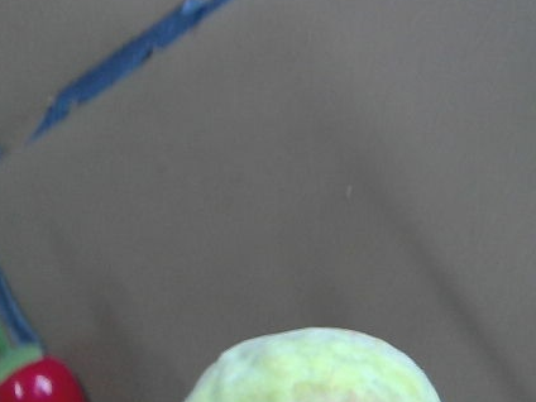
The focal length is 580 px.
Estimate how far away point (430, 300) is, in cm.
20.7
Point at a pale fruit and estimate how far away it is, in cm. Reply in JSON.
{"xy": [311, 392], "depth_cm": 12.5}
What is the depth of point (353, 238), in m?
0.211
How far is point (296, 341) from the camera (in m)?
0.140
